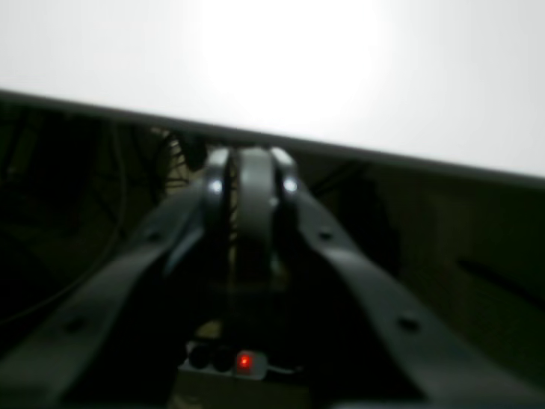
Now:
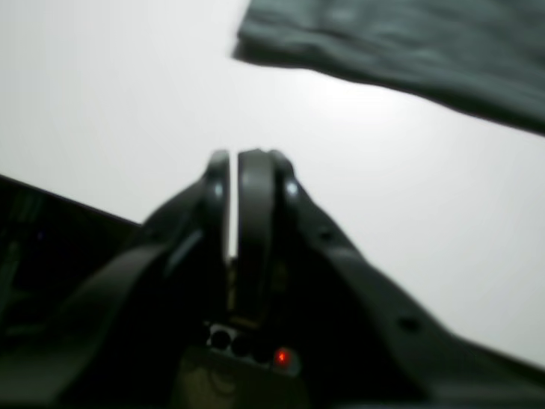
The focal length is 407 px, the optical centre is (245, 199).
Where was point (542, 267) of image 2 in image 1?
[425, 57]
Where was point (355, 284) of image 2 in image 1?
on the gripper
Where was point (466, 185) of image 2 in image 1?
out of view
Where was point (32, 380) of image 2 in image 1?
on the gripper
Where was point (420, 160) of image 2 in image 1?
out of view
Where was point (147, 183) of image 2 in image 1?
out of view
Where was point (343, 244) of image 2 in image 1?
on the gripper
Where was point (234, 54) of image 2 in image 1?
out of view
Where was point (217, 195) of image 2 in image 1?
on the gripper
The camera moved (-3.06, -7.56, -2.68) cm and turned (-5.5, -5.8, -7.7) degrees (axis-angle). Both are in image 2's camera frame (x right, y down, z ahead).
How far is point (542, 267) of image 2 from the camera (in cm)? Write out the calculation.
In image 1: (425, 57)
Lens distortion: small
With the camera's turn undone = (425, 57) rotated by (5.5, 5.8, 7.7) degrees = (507, 33)
Parallax in y = 33 - 267 = -234 px
Pixels from centre = 33 - 199 = -166 px
Depth = (focal length × move down - pixels from centre × move ahead) / parallax = (407 × (-7.56) - (-166) × (-2.68)) / (-234) = (-3076.92 - 444.88) / (-234) = -3521.8 / (-234) = 15.1 cm
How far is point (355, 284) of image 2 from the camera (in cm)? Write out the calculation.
In image 1: it moves with the camera, so can't triangulate
Depth ≈ 7.2 cm
